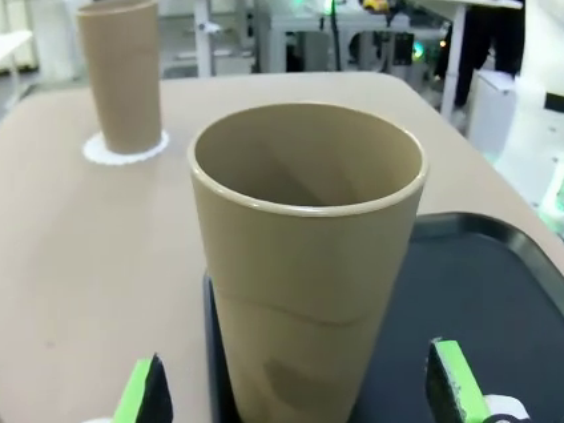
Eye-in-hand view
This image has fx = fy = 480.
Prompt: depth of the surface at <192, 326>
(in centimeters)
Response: Around 30.9 cm.

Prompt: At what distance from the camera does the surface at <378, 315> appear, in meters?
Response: It's roughly 0.185 m from the lens.

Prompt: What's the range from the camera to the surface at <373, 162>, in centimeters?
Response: The depth is 20.4 cm.

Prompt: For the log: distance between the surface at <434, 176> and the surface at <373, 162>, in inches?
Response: About 11.5 in apart.

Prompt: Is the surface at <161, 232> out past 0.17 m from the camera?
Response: yes

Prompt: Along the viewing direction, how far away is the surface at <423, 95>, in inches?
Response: The surface at <423, 95> sits about 107.1 in away.

